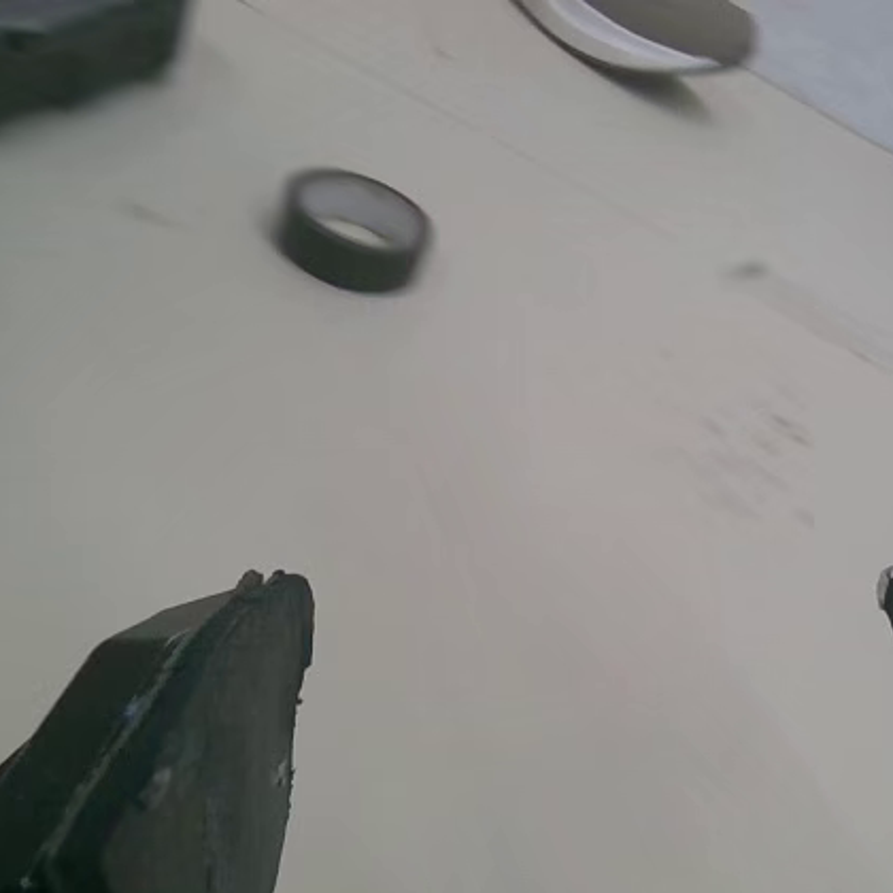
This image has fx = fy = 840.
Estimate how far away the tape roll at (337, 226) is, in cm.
26.9
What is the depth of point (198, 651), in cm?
7.0
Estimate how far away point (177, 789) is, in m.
0.062
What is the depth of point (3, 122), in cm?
25.3
